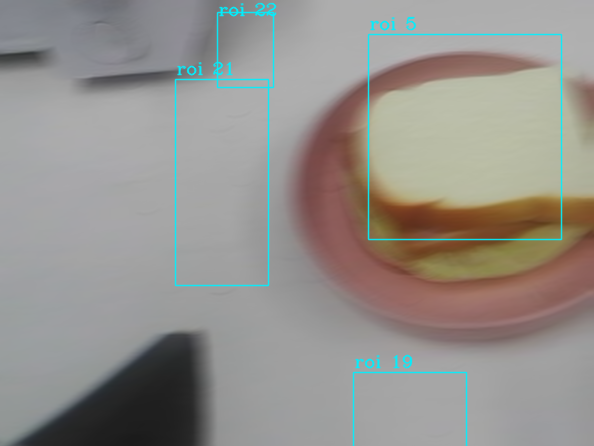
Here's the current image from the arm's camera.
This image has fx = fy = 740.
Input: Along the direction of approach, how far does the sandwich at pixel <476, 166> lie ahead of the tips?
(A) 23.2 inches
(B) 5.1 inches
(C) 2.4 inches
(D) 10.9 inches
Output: D
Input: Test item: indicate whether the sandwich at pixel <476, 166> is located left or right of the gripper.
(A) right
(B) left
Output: A
